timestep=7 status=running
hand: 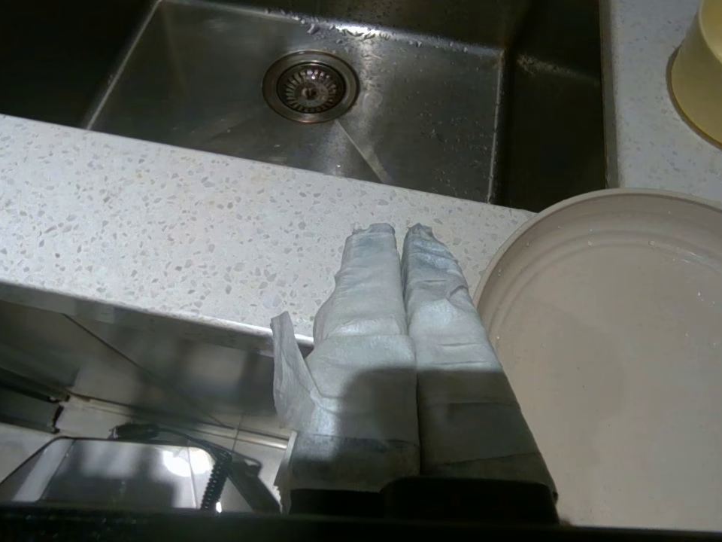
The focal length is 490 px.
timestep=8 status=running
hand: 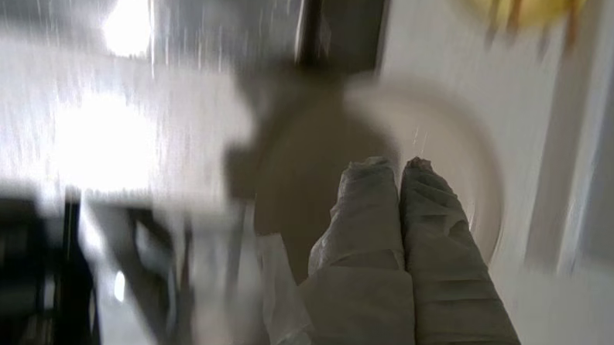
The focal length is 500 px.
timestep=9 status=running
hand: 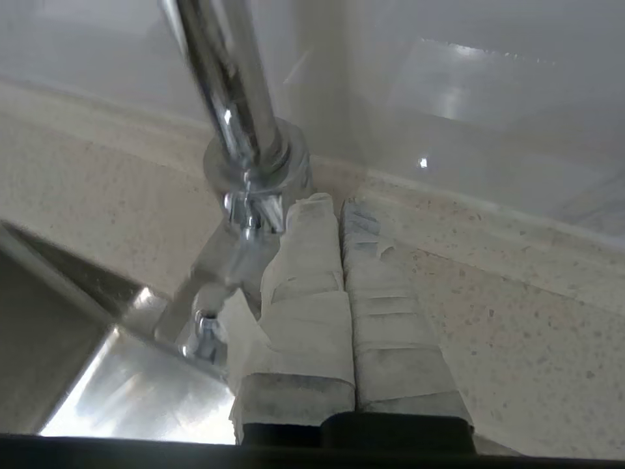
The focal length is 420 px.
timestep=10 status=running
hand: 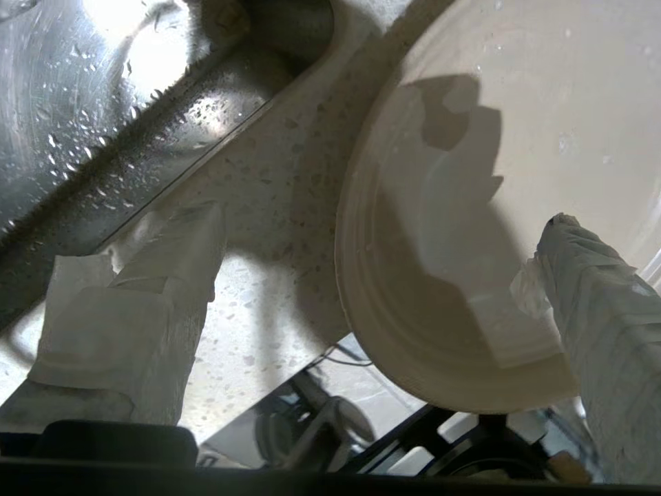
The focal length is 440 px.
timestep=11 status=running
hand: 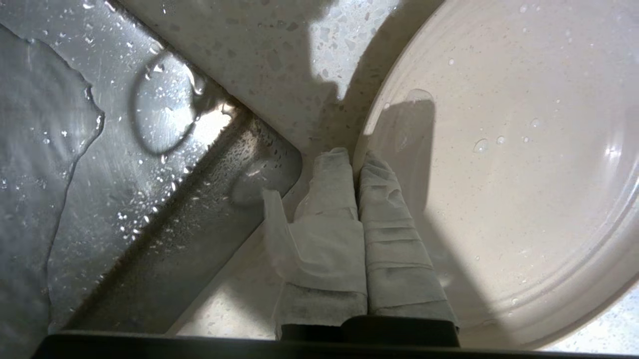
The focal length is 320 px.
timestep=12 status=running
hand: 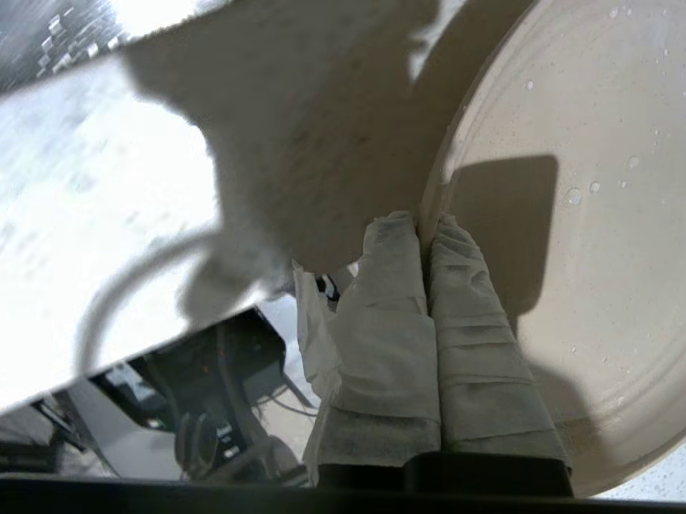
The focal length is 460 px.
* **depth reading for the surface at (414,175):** 170 millimeters
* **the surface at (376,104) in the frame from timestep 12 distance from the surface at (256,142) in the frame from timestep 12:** 45 millimeters
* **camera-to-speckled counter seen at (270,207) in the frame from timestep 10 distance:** 172 millimeters
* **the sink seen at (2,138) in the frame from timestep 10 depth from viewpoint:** 340 millimeters
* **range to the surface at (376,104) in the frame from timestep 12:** 165 millimeters
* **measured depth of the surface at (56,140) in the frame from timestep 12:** 157 millimeters
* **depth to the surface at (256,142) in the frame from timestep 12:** 165 millimeters
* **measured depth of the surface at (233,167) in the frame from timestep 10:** 163 millimeters
